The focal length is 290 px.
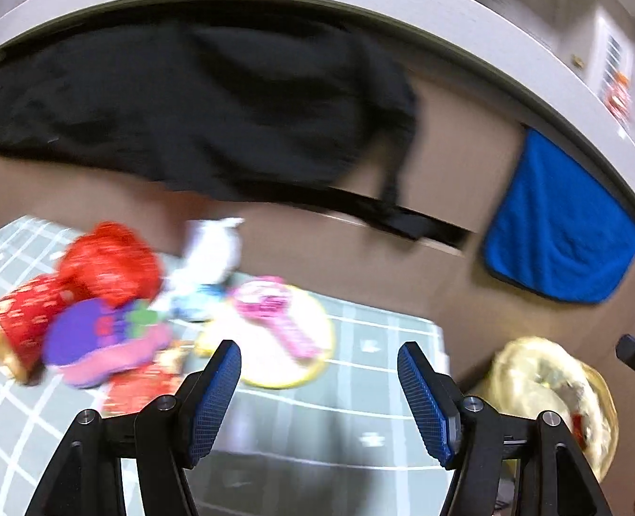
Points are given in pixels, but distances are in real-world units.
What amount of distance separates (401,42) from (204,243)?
0.249m

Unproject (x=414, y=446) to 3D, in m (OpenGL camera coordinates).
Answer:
(0.081, -0.155, -0.195)

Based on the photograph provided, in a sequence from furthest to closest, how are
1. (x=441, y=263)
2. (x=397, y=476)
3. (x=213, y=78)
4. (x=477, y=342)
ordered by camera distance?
(x=477, y=342), (x=441, y=263), (x=213, y=78), (x=397, y=476)

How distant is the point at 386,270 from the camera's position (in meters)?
0.306

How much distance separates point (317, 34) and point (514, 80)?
16.8cm

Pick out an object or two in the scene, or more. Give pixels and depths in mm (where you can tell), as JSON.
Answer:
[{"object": "yellow plate", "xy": [284, 345], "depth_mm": 232}, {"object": "red tube", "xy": [19, 321]}, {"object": "black cloth", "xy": [184, 104], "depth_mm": 203}, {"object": "white wrapper", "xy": [213, 250], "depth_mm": 252}, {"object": "red crumpled wrapper", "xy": [113, 260], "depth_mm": 200}, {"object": "yellow bag", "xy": [554, 388]}]

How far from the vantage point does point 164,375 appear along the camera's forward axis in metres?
0.185

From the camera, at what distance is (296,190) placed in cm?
26.7

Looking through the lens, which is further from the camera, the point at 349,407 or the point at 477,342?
the point at 477,342

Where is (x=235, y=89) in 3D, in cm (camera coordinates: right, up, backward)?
(-6.9, 14.1, -20.8)

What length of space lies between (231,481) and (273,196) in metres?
0.240

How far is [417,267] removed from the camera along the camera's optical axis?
302mm

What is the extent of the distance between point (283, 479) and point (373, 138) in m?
0.271

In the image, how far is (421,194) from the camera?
0.850 ft

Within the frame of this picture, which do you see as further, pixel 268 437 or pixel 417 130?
pixel 417 130

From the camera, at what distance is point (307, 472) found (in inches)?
6.46

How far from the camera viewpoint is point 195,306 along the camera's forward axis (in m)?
0.242

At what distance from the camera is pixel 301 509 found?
0.139m
